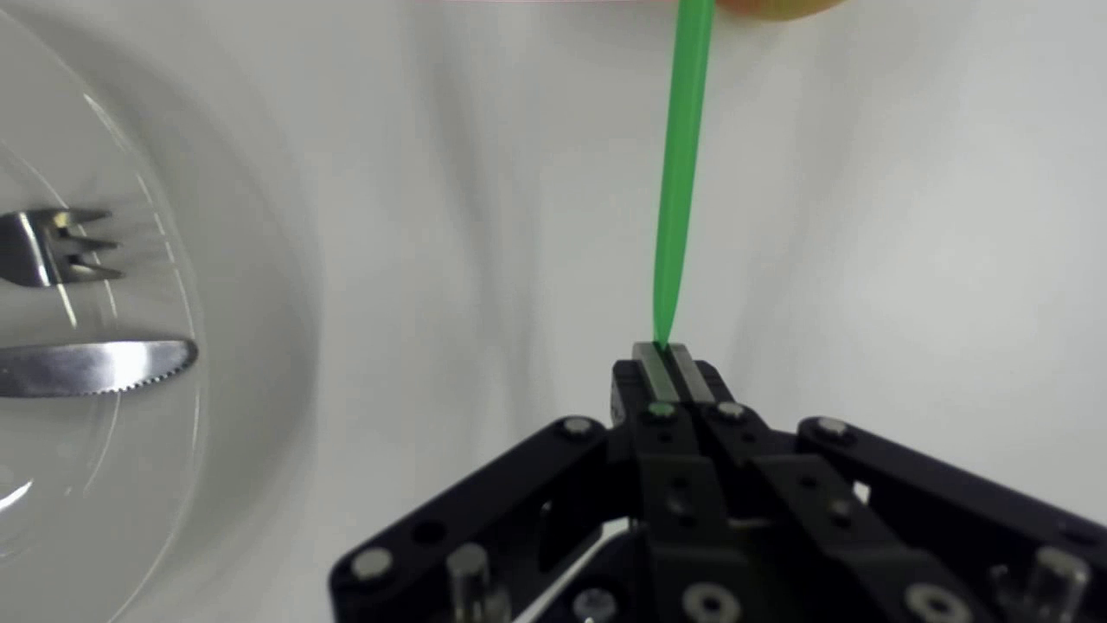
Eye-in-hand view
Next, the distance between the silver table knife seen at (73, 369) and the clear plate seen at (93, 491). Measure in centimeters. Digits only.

4.6

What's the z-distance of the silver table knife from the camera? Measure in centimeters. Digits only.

18.5

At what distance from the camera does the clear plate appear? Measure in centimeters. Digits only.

20.0

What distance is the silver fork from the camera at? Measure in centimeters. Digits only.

18.9

